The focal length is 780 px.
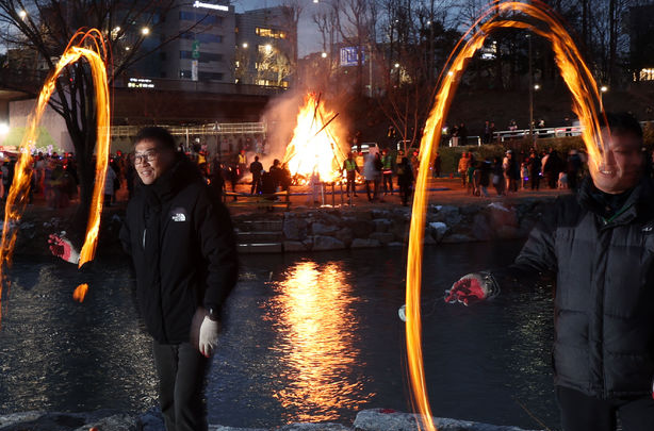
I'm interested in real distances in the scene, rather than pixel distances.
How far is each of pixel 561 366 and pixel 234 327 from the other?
8255 millimetres

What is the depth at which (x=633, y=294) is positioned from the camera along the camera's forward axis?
3.10 m

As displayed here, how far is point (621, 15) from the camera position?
7393 centimetres

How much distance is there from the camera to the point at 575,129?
46.0m

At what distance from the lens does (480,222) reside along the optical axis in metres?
24.2

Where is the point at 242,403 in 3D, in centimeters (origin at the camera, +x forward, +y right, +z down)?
(753, -82, 182)

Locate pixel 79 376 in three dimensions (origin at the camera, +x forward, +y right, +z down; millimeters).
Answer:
(8657, -2734, 1776)

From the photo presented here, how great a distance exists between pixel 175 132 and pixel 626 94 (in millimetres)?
39236

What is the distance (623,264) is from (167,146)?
2.64 meters

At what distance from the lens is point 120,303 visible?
43.7 ft

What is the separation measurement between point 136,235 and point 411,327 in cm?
625

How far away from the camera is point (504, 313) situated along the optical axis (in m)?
11.9

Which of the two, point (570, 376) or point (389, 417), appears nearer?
point (570, 376)

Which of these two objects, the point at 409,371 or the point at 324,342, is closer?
the point at 409,371

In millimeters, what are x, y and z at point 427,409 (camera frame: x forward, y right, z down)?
(6979, 904, 1740)

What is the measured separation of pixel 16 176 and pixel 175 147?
85.7ft

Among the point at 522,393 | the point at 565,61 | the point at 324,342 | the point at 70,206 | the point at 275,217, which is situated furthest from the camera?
the point at 565,61

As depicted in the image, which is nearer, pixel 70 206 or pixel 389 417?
pixel 389 417

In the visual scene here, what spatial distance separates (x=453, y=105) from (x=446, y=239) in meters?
52.0

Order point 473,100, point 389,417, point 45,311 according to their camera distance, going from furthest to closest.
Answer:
point 473,100, point 45,311, point 389,417

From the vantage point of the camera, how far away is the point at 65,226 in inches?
921

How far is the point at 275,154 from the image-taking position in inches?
1939

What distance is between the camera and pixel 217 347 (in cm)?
991
